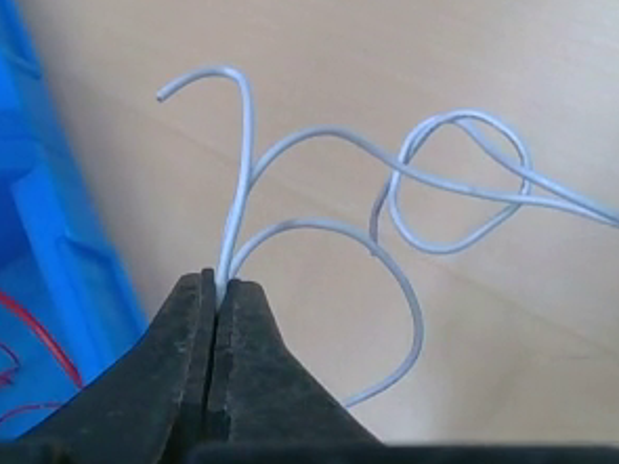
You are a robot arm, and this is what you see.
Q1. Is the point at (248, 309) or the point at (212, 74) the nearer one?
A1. The point at (248, 309)

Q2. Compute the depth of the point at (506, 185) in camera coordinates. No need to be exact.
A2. 29 cm

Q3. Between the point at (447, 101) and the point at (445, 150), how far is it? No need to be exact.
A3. 2 cm

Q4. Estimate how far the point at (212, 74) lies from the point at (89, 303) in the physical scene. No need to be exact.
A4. 11 cm

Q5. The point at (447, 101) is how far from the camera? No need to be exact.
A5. 30 cm

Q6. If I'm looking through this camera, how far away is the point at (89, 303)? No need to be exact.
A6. 27 cm

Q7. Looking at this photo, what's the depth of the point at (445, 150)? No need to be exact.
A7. 30 cm

